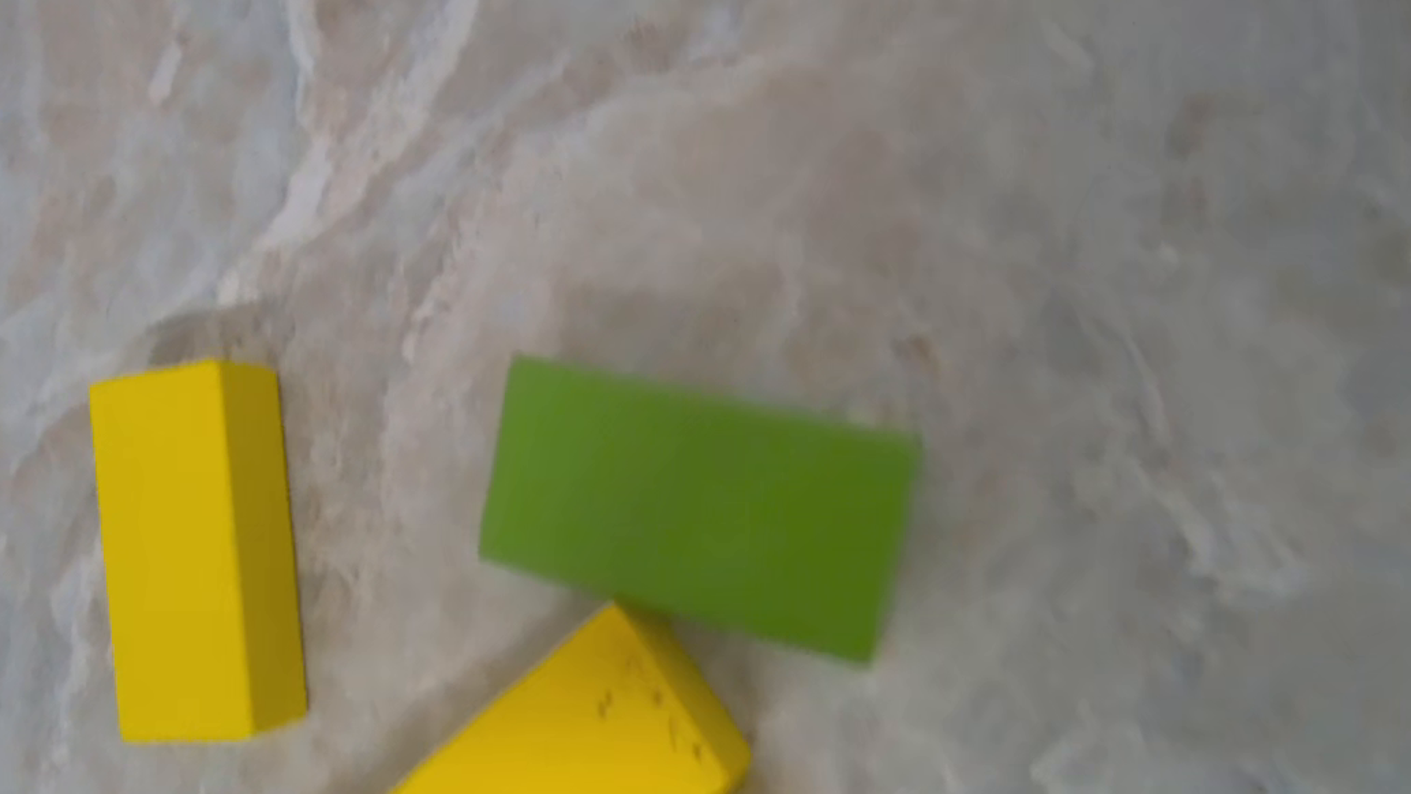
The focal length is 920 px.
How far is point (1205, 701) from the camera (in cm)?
12.3
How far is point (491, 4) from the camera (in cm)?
15.5
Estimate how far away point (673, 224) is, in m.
0.146
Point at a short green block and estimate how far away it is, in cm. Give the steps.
Position in the image: (723, 512)
Opposite edges: (493, 467), (898, 551)
Size in the image = √((898 − 493)² + (551 − 467)²) = 414 px
Real size ≈ 6.1 cm
Depth = focal length × real size / size in the image = 920 × 6.1 / 414 = 13.6 cm
